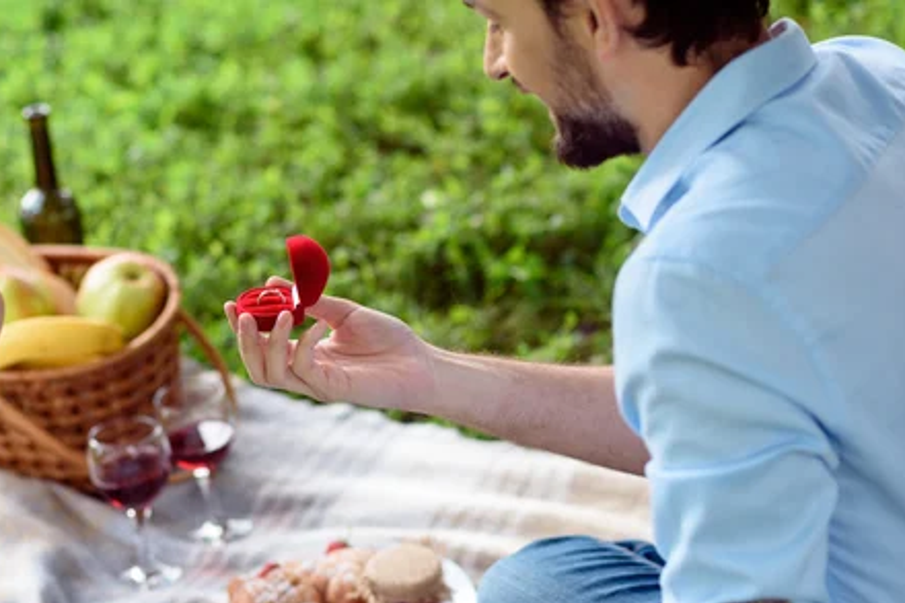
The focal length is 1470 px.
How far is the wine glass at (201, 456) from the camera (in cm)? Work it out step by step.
Edges: (185, 376), (233, 540)
Actual size ≈ 34.5 cm
Size in pixels = √((233 - 185)² + (540 - 376)²) = 171 px
Distance = focal length × actual size / size in pixels = 1470 × 34.5 / 171 = 296.6 cm
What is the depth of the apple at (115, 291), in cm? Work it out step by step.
Edges: (86, 272), (160, 311)
Actual size ≈ 18.8 cm
Size in pixels = √((160 - 86)² + (311 - 272)²) = 84 px
Distance = focal length × actual size / size in pixels = 1470 × 18.8 / 84 = 329.0 cm
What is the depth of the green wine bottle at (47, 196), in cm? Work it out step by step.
Edges: (29, 104), (64, 244)
Actual size ≈ 36.7 cm
Size in pixels = √((64 - 29)² + (244 - 104)²) = 144 px
Distance = focal length × actual size / size in pixels = 1470 × 36.7 / 144 = 374.6 cm
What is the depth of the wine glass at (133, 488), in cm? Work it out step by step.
Edges: (123, 418), (147, 587)
Actual size ≈ 32.0 cm
Size in pixels = √((147 - 123)² + (587 - 418)²) = 171 px
Distance = focal length × actual size / size in pixels = 1470 × 32.0 / 171 = 275.1 cm
